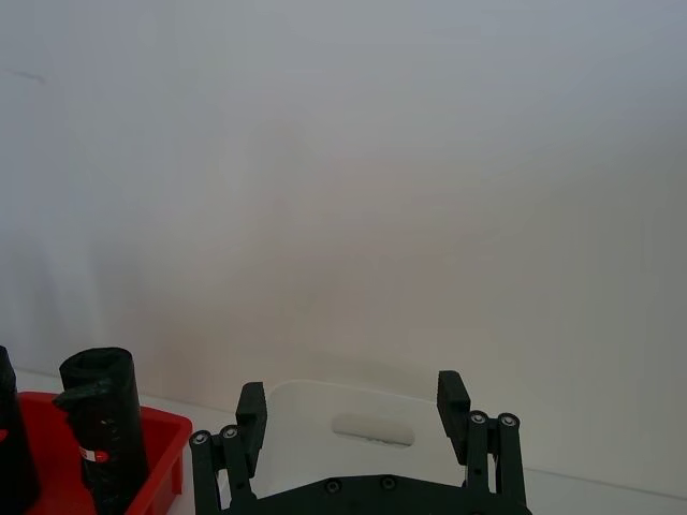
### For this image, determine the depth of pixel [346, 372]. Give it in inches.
17.8 inches.

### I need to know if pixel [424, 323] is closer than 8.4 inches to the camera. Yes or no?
No.

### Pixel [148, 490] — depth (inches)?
12.6 inches.

